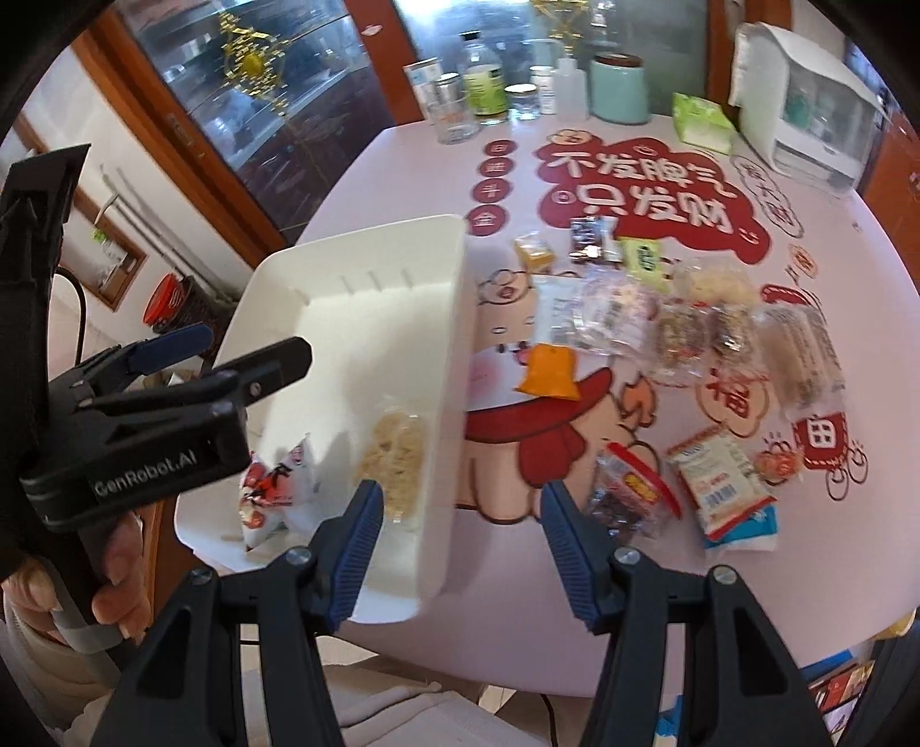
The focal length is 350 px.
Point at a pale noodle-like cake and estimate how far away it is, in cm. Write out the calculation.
Location: (397, 454)
Endpoints: (386, 504), (397, 409)
Size in pixels = sqrt((397 - 386)^2 + (504 - 409)^2) = 96 px
True size: about 7.6 cm
Distance = focal length * true size / size in pixels = 350 * 7.6 / 96 = 27.7 cm
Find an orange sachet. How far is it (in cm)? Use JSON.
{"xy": [549, 374], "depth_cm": 27.4}
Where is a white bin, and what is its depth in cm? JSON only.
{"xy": [449, 345], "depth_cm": 22.4}
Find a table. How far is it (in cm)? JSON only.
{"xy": [403, 173], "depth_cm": 48.9}
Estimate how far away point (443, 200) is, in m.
0.427
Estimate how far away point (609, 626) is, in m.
0.061
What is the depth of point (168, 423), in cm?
7.2
